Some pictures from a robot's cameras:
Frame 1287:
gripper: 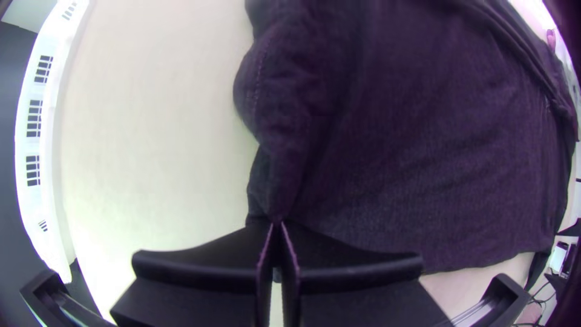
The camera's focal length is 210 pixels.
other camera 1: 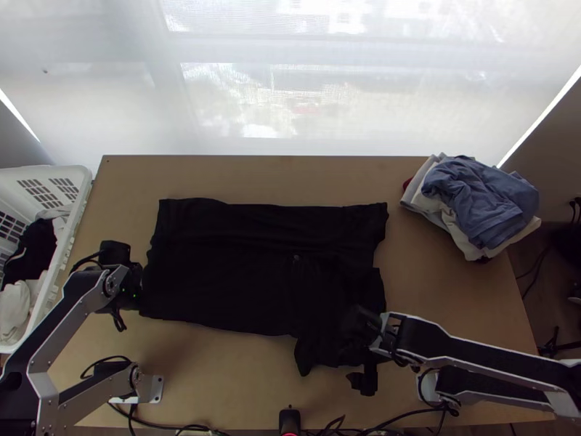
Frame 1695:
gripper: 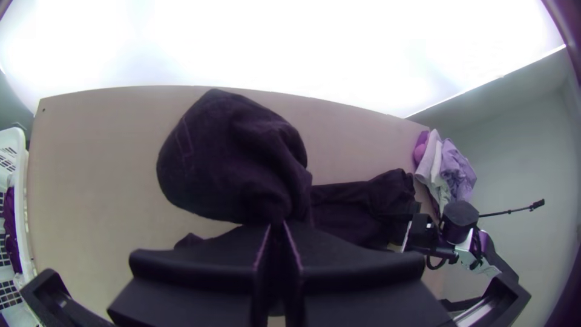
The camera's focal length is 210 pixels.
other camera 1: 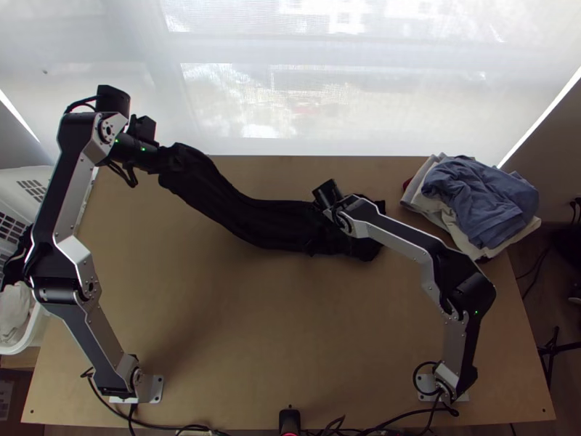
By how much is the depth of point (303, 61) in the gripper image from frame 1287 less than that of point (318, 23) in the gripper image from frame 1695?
33.8 cm
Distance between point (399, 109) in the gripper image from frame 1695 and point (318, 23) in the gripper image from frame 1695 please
approx. 77.1 cm
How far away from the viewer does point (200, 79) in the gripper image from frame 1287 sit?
approx. 11.7 cm
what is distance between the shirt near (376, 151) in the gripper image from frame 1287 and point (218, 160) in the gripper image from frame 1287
approx. 9.4 cm
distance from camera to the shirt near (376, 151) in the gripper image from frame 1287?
approx. 11.6 cm
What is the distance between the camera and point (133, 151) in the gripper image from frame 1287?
approx. 12.4 cm
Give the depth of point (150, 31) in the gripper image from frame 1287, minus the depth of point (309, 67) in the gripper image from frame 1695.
-50.9 cm
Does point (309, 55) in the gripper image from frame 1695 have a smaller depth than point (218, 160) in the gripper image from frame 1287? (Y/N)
N
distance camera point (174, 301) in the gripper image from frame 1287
approx. 3.4 cm
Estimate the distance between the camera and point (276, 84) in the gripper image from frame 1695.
approx. 70.2 cm
